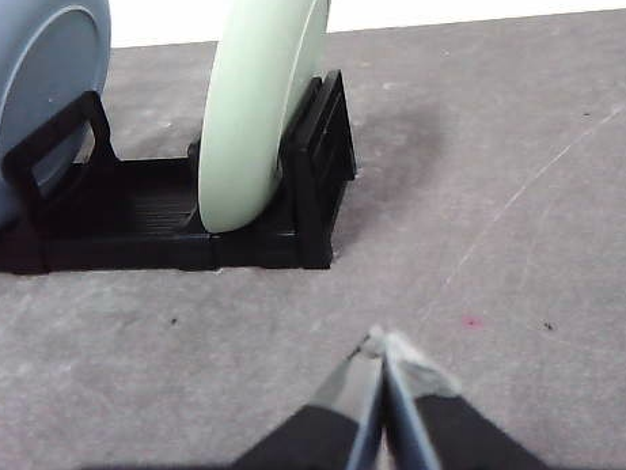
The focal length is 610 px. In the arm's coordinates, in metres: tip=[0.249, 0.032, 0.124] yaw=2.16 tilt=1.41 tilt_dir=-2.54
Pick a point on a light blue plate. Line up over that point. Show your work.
Light blue plate: at (14, 71)
Where the gripper would land: below the picture
Gap right in the picture ≈ -0.192 m
Gap up in the picture ≈ 0.214 m
Picture right, in the arm's axes = (cos(yaw), sin(yaw)) = (cos(2.16), sin(2.16)) = (-0.556, 0.831)
Picture up, in the arm's axes = (-sin(yaw), cos(yaw)) = (-0.831, -0.556)
Move = gap right × picture right + gap up × picture up = -0.192 × (-0.556, 0.831) + 0.214 × (-0.831, -0.556) = (-0.071, -0.279) m
Target = tip + move = (0.249, 0.032) + (-0.071, -0.279) = (0.178, -0.247) m
Length of the move = √((-0.071)² + (-0.279)²) = 0.288 m
Lined up already (within 0.02 m)? 0.288 ≥ 0.02, so no
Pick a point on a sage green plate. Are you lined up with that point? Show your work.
Sage green plate: at (266, 71)
Where the gripper would land: below the picture
Gap right in the picture ≈ -0.052 m
Gap up in the picture ≈ 0.168 m
Picture right, in the arm's axes = (cos(yaw), sin(yaw)) = (cos(2.16), sin(2.16)) = (-0.556, 0.831)
Picture up, in the arm's axes = (-sin(yaw), cos(yaw)) = (-0.831, -0.556)
Move = gap right × picture right + gap up × picture up = -0.052 × (-0.556, 0.831) + 0.168 × (-0.831, -0.556) = (-0.111, -0.137) m
Target = tip + move = (0.249, 0.032) + (-0.111, -0.137) = (0.138, -0.105) m
Length of the move = √((-0.111)² + (-0.137)²) = 0.176 m
Lined up (within 0.02 m)? 0.176 ≥ 0.02, so no
